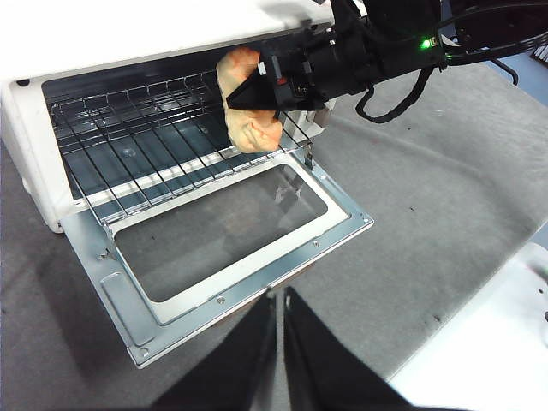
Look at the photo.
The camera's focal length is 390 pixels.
Q: in the picture how much farther away the spot at x=432, y=167 is than the spot at x=39, y=278
Answer in a sentence.
A: The difference in camera distance, the spot at x=432, y=167 minus the spot at x=39, y=278, is 0.245 meters.
Q: Any idea how far the spot at x=157, y=201 is from the spot at x=39, y=278? Answer in a sentence.
A: The estimated distance from the spot at x=39, y=278 to the spot at x=157, y=201 is 0.127 meters.
Q: Along the viewing direction, how far away is the spot at x=441, y=191? Answer in a sentence.
A: The camera is separated from the spot at x=441, y=191 by 0.580 meters.
Q: What's the camera depth reading for the spot at x=157, y=201? Tell me briefly.
A: The spot at x=157, y=201 sits 0.402 meters from the camera.
Q: Along the viewing direction, how far away is the spot at x=425, y=169? Answer in a sentence.
A: The camera's distance to the spot at x=425, y=169 comes out to 0.604 meters.
Q: distance the spot at x=441, y=191 and the spot at x=432, y=167
Answer in a sentence.
A: The 3D distance between the spot at x=441, y=191 and the spot at x=432, y=167 comes to 0.050 meters.
Q: What's the depth of the spot at x=225, y=72 in this frame? Answer in a sentence.
A: From the viewpoint of this photo, the spot at x=225, y=72 is 0.380 meters away.
Q: how far between the spot at x=211, y=319 and the spot at x=225, y=72
Answer in a sentence.
A: From the spot at x=211, y=319 to the spot at x=225, y=72 it is 0.233 meters.
